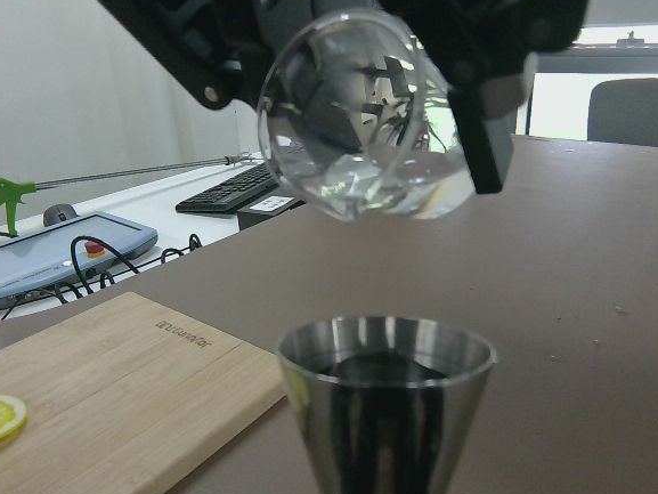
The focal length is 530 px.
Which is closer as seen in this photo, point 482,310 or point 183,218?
point 482,310

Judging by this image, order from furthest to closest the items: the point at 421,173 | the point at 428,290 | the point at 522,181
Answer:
the point at 522,181 > the point at 428,290 > the point at 421,173

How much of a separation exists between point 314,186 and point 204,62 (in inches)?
2.05

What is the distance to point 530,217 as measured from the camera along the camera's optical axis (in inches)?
29.77

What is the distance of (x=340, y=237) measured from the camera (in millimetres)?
718

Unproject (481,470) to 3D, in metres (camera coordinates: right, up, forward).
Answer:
(0.098, -0.143, 0.338)

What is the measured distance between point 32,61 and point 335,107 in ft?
8.595

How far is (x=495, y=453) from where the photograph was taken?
0.351 m

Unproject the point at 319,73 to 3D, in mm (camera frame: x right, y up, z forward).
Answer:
(-2, 46, 139)

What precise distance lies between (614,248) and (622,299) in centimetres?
14.0

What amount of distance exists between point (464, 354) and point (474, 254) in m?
0.542

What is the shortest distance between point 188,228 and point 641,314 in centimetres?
81.0

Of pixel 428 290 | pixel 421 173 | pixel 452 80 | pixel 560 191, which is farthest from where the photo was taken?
pixel 560 191

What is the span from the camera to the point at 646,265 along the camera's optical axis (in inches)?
23.44

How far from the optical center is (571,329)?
0.485 meters

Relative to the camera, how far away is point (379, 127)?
0.142m

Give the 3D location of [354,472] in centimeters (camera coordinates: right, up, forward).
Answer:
(0.5, -4.5, 10.5)

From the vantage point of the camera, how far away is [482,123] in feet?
0.416

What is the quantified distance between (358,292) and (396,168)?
433 mm

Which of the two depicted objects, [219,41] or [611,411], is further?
[611,411]

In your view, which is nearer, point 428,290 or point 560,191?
point 428,290

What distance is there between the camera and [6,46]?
2204 mm

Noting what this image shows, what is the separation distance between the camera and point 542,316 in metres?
0.507
